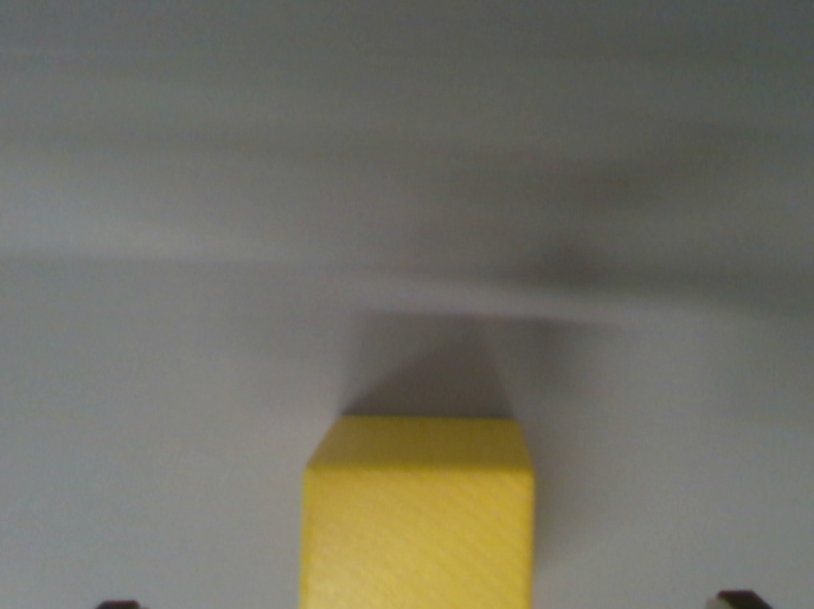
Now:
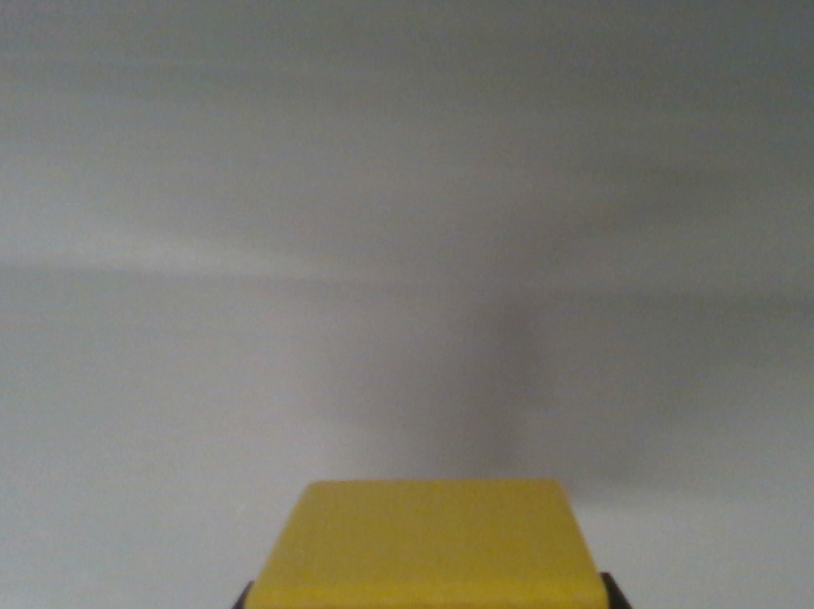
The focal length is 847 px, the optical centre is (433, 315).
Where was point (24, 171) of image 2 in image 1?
[25, 171]
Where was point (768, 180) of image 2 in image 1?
[697, 164]
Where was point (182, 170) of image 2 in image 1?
[169, 167]
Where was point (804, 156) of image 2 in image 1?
[729, 142]
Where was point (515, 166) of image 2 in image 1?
[470, 156]
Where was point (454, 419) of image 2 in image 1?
[421, 389]
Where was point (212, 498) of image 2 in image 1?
[201, 468]
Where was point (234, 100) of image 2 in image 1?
[214, 103]
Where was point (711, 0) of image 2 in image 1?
[640, 4]
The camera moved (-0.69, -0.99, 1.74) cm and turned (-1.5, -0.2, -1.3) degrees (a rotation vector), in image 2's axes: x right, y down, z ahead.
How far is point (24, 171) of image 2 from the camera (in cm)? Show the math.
Match in image 1: (25, 171)
Lens distortion: small
Without the rotation = (25, 171) rotated by (1.5, 0.2, 1.3) degrees = (30, 139)
Disparity in y = 139 − 171 = -32 px
Pixels from centre = 139 − 315 = -176 px
Depth = (focal length × move down − pixels from centre × move ahead) / disparity = (847 × (-0.99) − (-176) × 1.74) / (-32) = (-838.53 − (-306.24)) / (-32) = -532.29 / (-32) = 16.6 cm
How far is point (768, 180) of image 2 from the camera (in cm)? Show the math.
Match in image 1: (697, 164)
Lens distortion: small
Without the rotation = (697, 164) rotated by (1.5, 0.2, 1.3) degrees = (705, 147)
Disparity in x = 705 − 768 = -63 px
Pixels from centre = 705 − 433 = 272 px
Depth = (focal length × move right − pixels from centre × move ahead) / disparity = (847 × (-0.69) − 272 × 1.74) / (-63) = (-584.43 − 473.28) / (-63) = -1057.71 / (-63) = 16.8 cm
